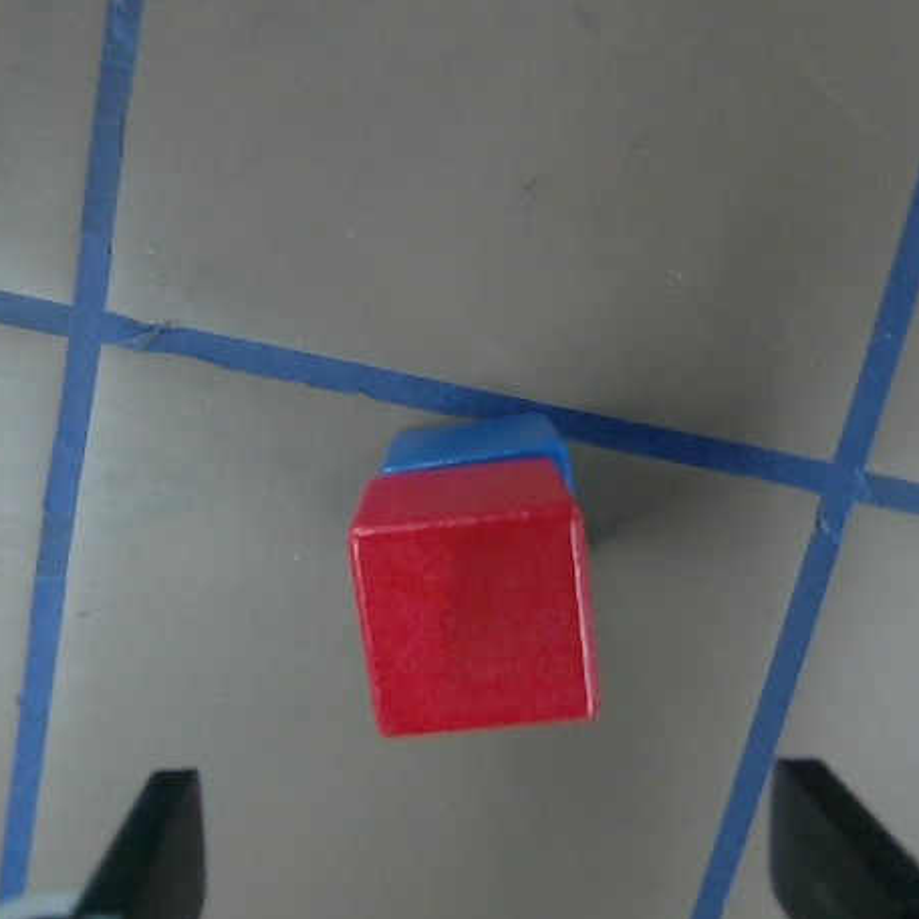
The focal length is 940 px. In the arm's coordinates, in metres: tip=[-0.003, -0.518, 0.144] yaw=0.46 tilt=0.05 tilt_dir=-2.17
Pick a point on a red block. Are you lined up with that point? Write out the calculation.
Red block: pixel (468, 557)
Going straight down, the gripper lands at: (474, 687)
Error right in the picture ~ -0.001 m
Error up in the picture ~ 0.030 m
Picture right, in the arm's axes = (cos(yaw), sin(yaw)) = (cos(0.46), sin(0.46)) = (0.896, 0.444)
Picture up, in the arm's axes = (-sin(yaw), cos(yaw)) = (-0.444, 0.896)
Move = error right * picture right + error up * picture up = -0.001 * (0.896, 0.444) + 0.030 * (-0.444, 0.896) = (-0.014, 0.026) m
Goal = tip + move = (-0.003, -0.518) + (-0.014, 0.026) = (-0.017, -0.492) m
Length of the move = sqrt((-0.014)**2 + 0.026**2) = 0.030 m
Lined up (within 0.02 m)? 0.030 >= 0.02, so no
